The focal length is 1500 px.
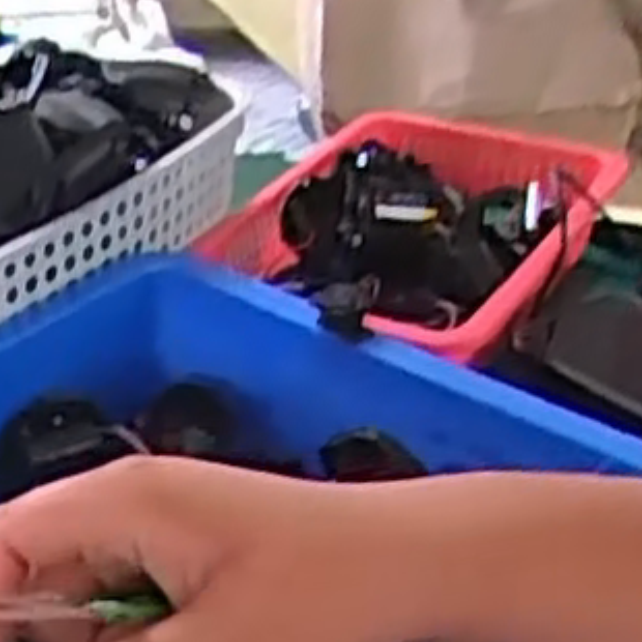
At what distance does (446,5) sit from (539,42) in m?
0.065

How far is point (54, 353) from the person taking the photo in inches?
26.34

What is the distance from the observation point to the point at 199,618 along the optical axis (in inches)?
14.45

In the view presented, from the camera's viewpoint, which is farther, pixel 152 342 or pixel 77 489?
pixel 152 342

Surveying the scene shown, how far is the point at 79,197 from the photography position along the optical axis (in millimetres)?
694

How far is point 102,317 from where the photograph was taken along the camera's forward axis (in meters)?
0.681

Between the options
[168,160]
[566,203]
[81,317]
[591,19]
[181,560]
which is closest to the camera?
[181,560]

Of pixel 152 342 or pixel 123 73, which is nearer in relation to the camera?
pixel 152 342

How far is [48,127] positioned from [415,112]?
0.322 metres

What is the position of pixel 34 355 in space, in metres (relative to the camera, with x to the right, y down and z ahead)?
(-0.128, 0.015, 0.664)

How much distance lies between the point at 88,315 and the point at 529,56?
17.16 inches

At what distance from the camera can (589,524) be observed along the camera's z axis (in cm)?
41.4

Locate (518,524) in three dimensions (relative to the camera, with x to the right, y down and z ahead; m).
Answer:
(0.053, 0.055, 0.408)

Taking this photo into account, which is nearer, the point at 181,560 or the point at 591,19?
the point at 181,560

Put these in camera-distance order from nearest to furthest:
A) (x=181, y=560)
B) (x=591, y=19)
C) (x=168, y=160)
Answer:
1. (x=181, y=560)
2. (x=168, y=160)
3. (x=591, y=19)

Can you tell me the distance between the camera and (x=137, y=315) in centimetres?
68.8

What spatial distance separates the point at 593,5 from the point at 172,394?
19.14 inches

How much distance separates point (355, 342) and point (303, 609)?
308 mm

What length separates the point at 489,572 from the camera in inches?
15.65

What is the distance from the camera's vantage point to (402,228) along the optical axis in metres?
0.815

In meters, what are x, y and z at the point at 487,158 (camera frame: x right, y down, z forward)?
(0.099, -0.097, 0.931)

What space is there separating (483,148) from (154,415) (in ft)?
1.061

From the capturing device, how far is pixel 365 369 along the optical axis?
67.2 cm
